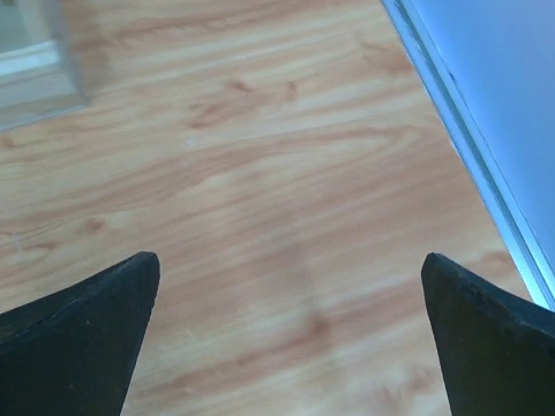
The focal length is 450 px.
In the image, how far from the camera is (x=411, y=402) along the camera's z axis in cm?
27.8

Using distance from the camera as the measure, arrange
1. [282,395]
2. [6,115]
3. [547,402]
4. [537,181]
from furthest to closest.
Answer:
1. [537,181]
2. [6,115]
3. [282,395]
4. [547,402]

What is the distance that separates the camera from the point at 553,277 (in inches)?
14.18

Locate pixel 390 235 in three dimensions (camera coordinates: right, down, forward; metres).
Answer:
(0.080, 0.019, 0.312)

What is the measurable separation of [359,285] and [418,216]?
6.8cm

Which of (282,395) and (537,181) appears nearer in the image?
(282,395)

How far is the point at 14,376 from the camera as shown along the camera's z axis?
3.18 inches

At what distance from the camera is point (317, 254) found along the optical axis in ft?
0.995

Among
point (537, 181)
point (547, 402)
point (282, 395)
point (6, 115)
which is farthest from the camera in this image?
point (537, 181)

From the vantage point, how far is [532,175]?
0.357 meters

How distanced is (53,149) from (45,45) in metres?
0.069

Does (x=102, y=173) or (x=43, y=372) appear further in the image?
(x=102, y=173)

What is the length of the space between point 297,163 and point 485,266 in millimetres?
153

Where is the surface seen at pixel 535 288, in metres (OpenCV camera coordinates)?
(0.212, 0.066, 0.353)

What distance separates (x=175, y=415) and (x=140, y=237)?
0.111 metres

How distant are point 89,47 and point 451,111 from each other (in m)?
0.307

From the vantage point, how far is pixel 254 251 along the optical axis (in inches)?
11.83

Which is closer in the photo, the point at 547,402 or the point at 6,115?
the point at 547,402

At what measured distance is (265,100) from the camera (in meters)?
0.336

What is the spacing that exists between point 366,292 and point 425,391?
0.238 ft

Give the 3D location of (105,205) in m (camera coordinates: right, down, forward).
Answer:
(-0.112, -0.002, 0.302)

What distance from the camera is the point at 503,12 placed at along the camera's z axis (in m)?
0.335

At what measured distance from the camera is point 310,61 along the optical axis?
0.350m
